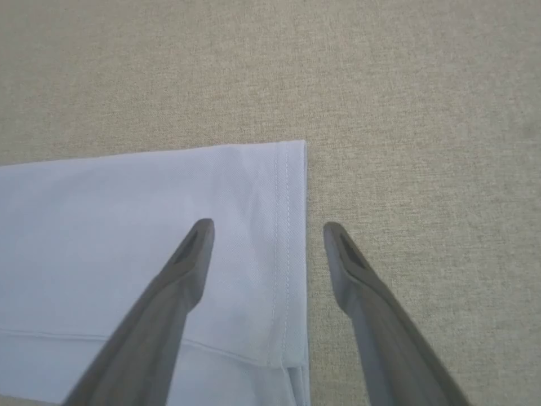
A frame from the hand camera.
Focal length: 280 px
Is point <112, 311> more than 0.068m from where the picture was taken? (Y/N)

Y

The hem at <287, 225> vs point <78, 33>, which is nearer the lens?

The hem at <287, 225>

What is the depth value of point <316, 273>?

0.157m

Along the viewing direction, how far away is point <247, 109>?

0.182m

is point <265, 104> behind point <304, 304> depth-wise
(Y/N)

Y

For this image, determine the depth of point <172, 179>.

0.170m

